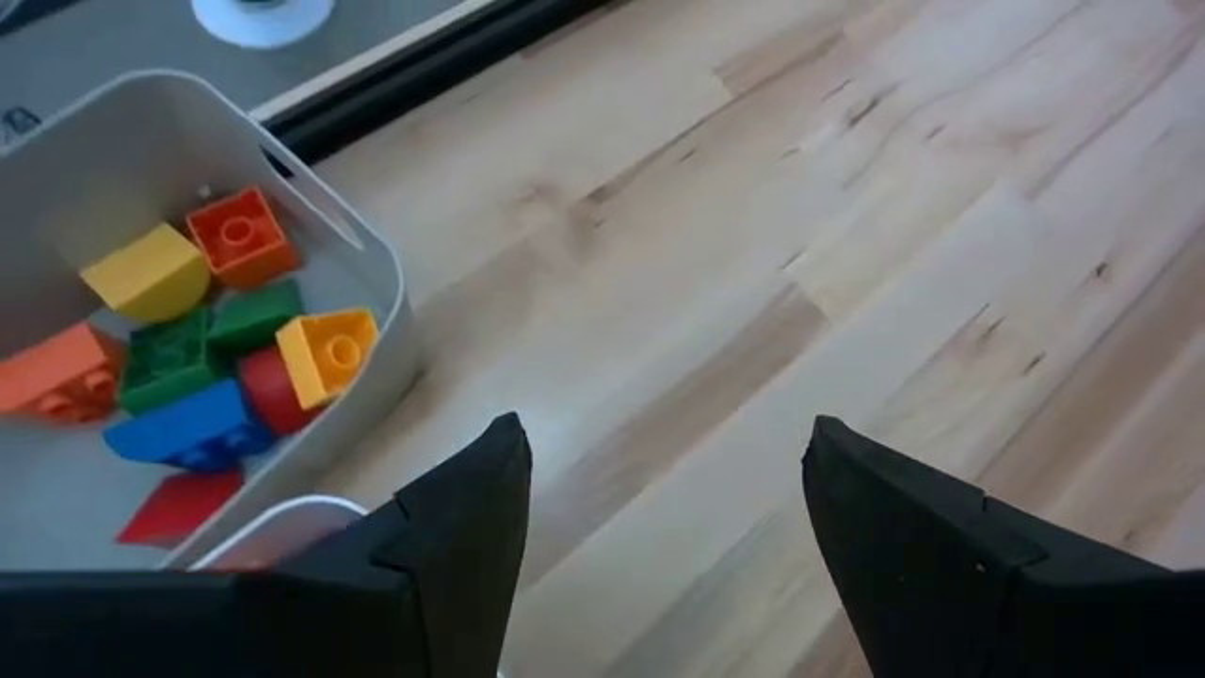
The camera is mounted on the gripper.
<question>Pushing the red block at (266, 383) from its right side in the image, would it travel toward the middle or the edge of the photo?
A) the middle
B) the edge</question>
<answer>B</answer>
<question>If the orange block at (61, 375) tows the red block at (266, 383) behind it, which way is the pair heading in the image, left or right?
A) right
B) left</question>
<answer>B</answer>
